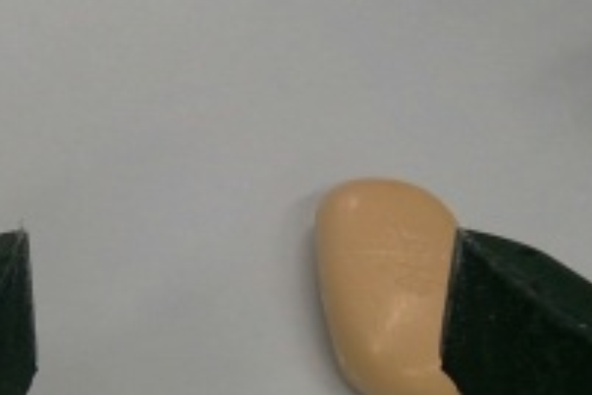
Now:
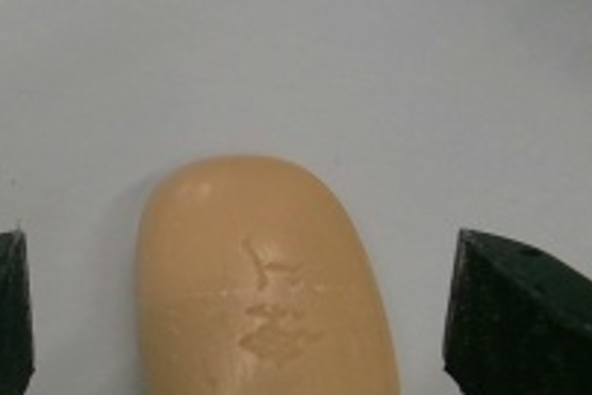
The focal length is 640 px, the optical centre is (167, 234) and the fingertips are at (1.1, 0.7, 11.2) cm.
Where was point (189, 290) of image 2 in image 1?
[349, 266]
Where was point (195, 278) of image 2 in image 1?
[353, 253]
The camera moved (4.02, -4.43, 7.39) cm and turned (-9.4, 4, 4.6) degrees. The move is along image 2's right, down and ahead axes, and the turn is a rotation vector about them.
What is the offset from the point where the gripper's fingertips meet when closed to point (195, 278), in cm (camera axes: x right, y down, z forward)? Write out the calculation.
Same point in image 1: (353, 253)
Lens distortion: small
Without the rotation = (353, 253) rotated by (9.4, -4, -4.6) degrees = (304, 135)
Shift in y = 135 − 278 = -143 px
Pixels from centre = 135 − 234 = -99 px
Depth = (focal length × move down − pixels from centre × move ahead) ÷ shift = (640 × (-4.43) − (-99) × 7.39) ÷ (-143) = (-2835.2 − (-731.61)) ÷ (-143) = -2103.59 ÷ (-143) = 14.7 cm
Right of the camera = (x − centre x) × depth ÷ focal length = (195 − 167) × 14.7 ÷ 640 = 0.6 cm
Down from the camera = (y − centre y) × depth ÷ focal length = (278 − 234) × 14.7 ÷ 640 = 1.0 cm
Offset = (right, down, depth) − fingertips = (0.6, 1.0, 14.7) − (1.1, 0.7, 11.2) = (-0.5, 0.3, 3.5) cm
Would the fingertips close on that exact spot? no
